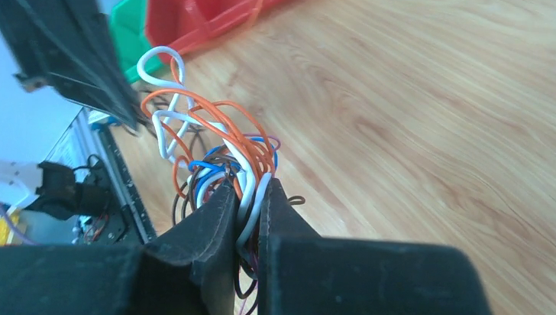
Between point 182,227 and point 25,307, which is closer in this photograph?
point 25,307

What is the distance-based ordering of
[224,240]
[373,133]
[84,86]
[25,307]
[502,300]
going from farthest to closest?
[373,133], [502,300], [84,86], [224,240], [25,307]

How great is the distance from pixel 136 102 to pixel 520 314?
36.9 centimetres

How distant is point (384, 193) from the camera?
0.384 m

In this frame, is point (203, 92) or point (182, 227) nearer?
point (182, 227)

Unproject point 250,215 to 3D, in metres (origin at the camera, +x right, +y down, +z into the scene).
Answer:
(-0.010, 0.021, 0.120)

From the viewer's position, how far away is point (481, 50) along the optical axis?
0.368 metres

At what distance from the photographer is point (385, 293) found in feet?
0.102

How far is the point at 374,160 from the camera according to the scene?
0.399 meters

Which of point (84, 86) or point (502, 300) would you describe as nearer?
point (84, 86)

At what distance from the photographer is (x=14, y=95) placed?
2.308 ft

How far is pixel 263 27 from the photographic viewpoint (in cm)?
55.2

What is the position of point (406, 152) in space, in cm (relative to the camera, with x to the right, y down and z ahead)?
(14.7, -0.6, 38.2)

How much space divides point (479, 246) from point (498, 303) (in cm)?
5.0

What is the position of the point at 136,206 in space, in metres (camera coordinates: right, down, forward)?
(-0.269, 0.093, 0.611)

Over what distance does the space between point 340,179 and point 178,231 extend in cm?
34.7

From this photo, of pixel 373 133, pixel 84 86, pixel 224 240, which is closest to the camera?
pixel 224 240

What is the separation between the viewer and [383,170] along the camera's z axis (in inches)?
15.41

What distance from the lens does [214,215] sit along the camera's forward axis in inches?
3.77

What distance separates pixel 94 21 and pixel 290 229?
225mm

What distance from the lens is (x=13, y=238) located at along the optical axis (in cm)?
78.8

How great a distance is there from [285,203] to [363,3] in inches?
17.39

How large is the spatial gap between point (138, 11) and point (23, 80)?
1.815 ft
